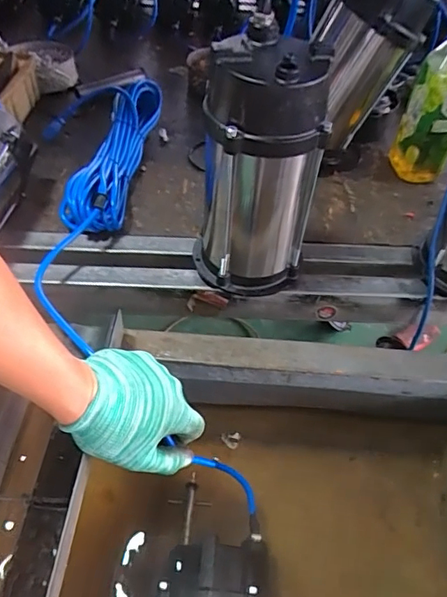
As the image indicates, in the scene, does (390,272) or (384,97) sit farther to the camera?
(384,97)

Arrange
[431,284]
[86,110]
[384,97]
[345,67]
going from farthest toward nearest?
[86,110] → [384,97] → [345,67] → [431,284]

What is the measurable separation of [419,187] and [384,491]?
46.2 cm

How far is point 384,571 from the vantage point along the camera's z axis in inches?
21.21

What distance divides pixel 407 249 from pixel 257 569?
1.478 ft

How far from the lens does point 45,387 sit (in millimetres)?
351

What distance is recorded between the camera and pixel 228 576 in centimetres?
46.3

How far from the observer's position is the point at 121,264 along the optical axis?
0.64 m

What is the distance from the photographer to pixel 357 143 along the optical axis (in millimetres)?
844

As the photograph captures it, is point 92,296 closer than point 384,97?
Yes

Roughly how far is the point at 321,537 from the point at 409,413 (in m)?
0.19

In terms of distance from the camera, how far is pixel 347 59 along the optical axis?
677 mm

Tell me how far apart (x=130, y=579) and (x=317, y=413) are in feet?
0.94

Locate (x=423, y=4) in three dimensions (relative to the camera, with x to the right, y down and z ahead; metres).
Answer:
(0.254, -0.368, 0.637)

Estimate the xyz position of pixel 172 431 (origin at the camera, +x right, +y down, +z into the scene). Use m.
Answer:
(-0.047, 0.121, 0.422)

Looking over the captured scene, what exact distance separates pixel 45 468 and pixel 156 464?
4.43 inches

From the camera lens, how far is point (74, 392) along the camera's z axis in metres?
0.37

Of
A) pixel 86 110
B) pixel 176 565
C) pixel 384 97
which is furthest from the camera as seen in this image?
pixel 86 110

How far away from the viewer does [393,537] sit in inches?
22.00

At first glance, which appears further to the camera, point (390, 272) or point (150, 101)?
point (150, 101)

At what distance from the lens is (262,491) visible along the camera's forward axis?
1.940 ft

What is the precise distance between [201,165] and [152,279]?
0.27 meters

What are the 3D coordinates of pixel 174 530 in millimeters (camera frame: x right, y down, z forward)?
(-57, 272, 534)
